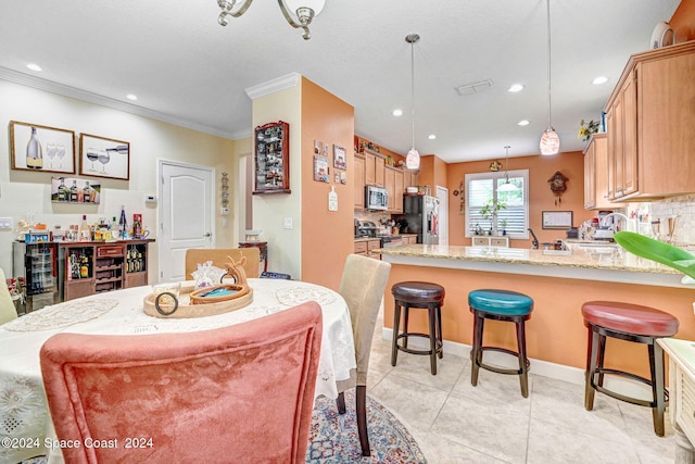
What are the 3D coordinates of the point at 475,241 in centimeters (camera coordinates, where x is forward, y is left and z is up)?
(724, -304, -23)

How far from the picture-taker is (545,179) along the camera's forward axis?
21.9ft

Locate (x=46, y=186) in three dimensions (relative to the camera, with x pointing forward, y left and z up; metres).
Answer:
(3.29, 3.27, 0.49)

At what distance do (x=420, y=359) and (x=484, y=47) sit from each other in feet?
9.07

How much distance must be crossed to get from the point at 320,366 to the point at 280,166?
2.52 metres

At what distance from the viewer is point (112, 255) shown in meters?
3.48

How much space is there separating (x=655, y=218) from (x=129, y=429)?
411 centimetres

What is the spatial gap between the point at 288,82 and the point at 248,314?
274 cm

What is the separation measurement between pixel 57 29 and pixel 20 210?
1.88 m

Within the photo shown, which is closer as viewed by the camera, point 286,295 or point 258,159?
point 286,295

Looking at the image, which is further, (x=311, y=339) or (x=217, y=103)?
(x=217, y=103)

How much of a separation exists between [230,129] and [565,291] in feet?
16.4

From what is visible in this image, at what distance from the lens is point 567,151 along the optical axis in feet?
21.0

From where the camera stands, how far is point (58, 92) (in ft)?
11.0

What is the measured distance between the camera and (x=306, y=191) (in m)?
3.26

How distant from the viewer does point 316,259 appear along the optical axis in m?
3.40

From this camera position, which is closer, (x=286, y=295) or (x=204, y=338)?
(x=204, y=338)

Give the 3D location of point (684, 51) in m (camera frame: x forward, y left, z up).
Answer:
(1.92, -2.14, 1.14)

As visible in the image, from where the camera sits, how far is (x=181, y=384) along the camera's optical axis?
21.9 inches

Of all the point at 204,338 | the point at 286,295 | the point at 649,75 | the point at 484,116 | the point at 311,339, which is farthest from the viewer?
the point at 484,116

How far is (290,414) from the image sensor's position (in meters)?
0.73

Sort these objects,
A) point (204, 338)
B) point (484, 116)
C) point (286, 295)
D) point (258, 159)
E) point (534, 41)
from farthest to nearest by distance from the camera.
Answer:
point (484, 116) → point (258, 159) → point (534, 41) → point (286, 295) → point (204, 338)

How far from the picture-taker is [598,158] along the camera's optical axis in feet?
12.4
